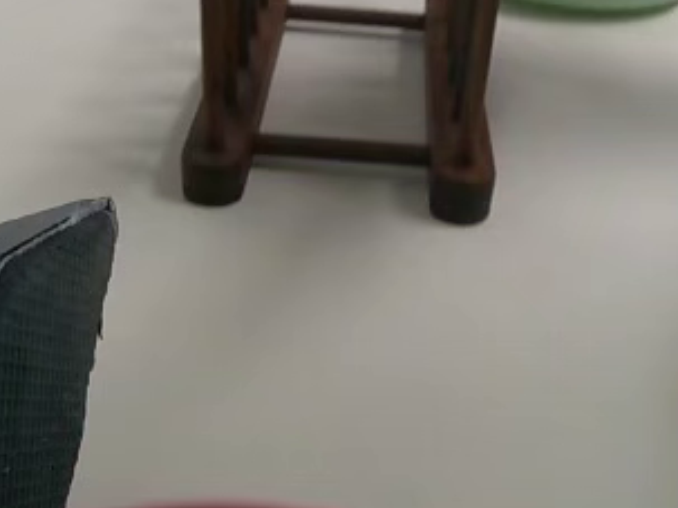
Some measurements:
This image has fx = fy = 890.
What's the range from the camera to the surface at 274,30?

The depth is 16.3 inches.

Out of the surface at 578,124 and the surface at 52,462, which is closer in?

The closer one is the surface at 52,462.

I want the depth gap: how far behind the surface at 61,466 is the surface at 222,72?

Close to 9.3 inches.

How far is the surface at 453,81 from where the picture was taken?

It's 14.2 inches away.

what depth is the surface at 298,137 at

I'd say 13.7 inches.

